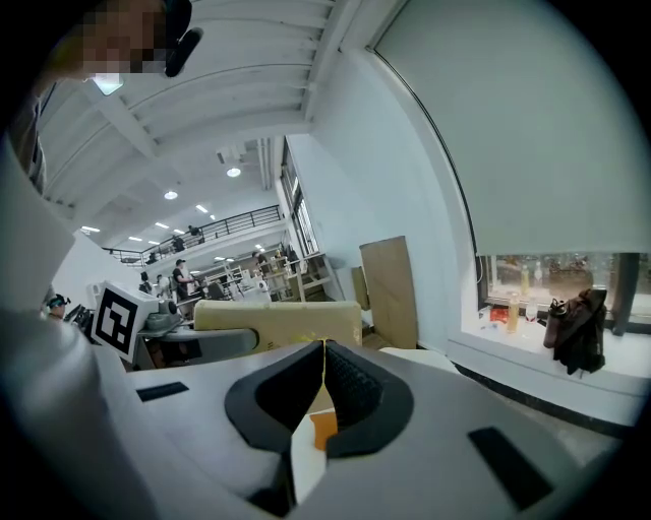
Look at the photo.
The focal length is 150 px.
Which is farther from the spot the photo was taken from, the spot at pixel 303,176 or the spot at pixel 288,327?
the spot at pixel 303,176
What's the camera's distance to the book at 281,326? Measure in mm.
167 millimetres
Compute the depth of the spot at pixel 331,154 in camera coordinates. Measure in mm.
1504 millimetres
Tell me the distance from the camera to the spot at pixel 329,283. Measure in mm.
2475 millimetres
In this picture, how far from the camera is the spot at pixel 430,258? Measure in mm.
820 millimetres
Work out how far the spot at pixel 434,258 is from the camera's viewpoint. Measure in mm.
792 millimetres
Looking at this photo, what's the depth of the spot at pixel 432,165? Measure in mm.
619 millimetres
